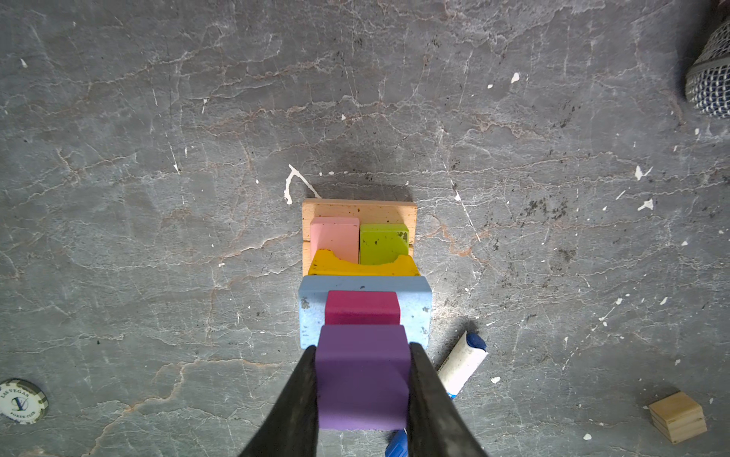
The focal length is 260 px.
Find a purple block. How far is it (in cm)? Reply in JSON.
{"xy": [361, 387], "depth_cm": 8.1}
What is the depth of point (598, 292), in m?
0.20
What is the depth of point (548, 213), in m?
0.18
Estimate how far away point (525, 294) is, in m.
0.20
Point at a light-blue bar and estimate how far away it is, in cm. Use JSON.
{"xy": [414, 312], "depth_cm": 11.7}
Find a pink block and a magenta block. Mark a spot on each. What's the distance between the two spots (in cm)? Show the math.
Pink block: pixel (334, 237), depth ≈ 15.4 cm
Magenta block: pixel (361, 307), depth ≈ 10.4 cm
Difference across the image ≈ 2.9 cm
Depth difference = 15.4 - 10.4 = 5.0 cm
Total distance = sqrt(difference across the image^2 + depth difference^2) = sqrt(2.9^2 + 5.0^2) = 5.8 cm
